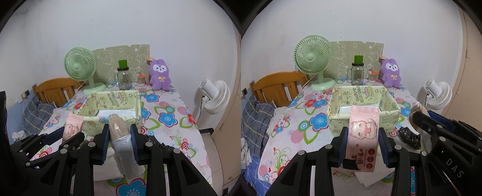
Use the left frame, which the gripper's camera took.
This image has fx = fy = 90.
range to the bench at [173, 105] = 15.5 inches
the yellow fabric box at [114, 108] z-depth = 15.7 inches
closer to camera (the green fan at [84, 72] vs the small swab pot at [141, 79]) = the green fan
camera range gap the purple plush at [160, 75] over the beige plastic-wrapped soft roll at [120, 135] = 15.8 inches
